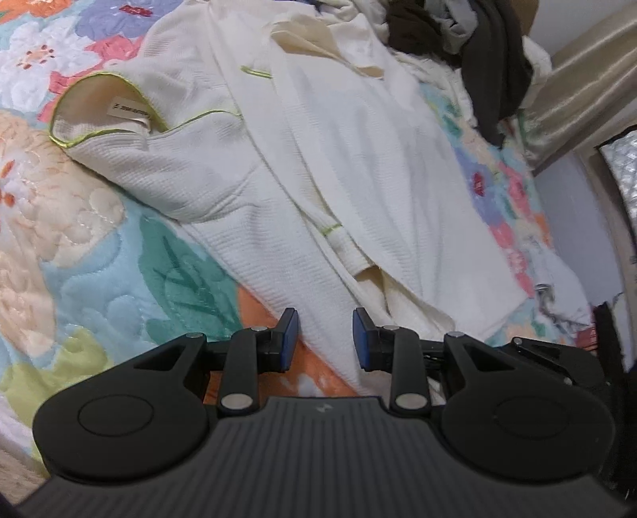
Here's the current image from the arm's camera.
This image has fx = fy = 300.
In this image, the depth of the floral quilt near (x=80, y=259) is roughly 10.9 cm.
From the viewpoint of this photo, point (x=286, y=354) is 9.8 cm away.
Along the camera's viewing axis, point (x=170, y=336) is 11.8 cm out.
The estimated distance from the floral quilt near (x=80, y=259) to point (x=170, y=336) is 6.0 cm.
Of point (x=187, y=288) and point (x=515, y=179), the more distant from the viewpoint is point (x=515, y=179).
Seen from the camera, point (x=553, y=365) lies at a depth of 14.3 cm.
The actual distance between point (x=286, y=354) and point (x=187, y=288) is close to 6.5 cm.
